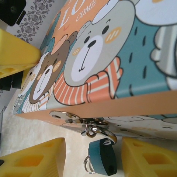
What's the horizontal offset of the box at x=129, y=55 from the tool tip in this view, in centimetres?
1.0 cm right
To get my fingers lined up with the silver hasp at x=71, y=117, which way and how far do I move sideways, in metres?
0.012 m left
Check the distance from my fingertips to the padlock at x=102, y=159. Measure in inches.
0.6 in
